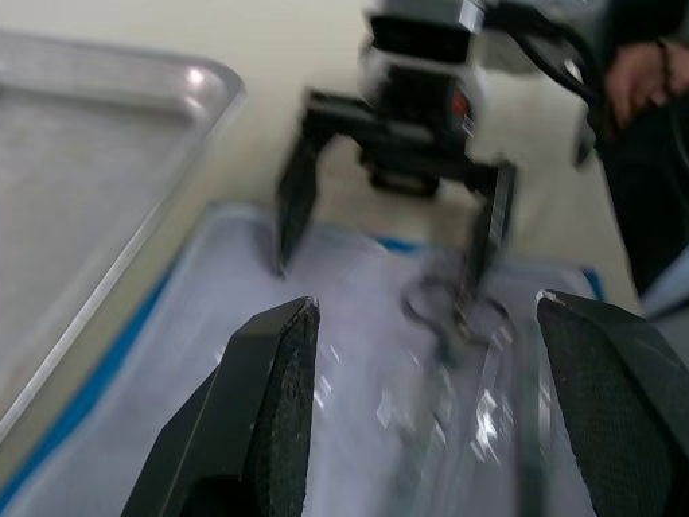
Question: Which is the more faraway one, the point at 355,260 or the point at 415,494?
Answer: Of the two, the point at 355,260 and the point at 415,494, the farther is the point at 355,260.

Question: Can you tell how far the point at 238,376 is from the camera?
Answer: The camera sees the point at 238,376 at a depth of 7.0 centimetres.

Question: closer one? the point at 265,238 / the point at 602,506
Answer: Of the point at 265,238 and the point at 602,506, the shallower in depth is the point at 602,506.

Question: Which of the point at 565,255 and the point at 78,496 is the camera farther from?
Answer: Comparing the point at 565,255 with the point at 78,496, the object at greater depth is the point at 565,255.

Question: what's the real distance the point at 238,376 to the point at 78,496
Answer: Between the point at 238,376 and the point at 78,496, the distance is 10.8 centimetres.

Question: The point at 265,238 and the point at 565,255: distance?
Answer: As the crow flies, the point at 265,238 to the point at 565,255 is 13.9 centimetres.

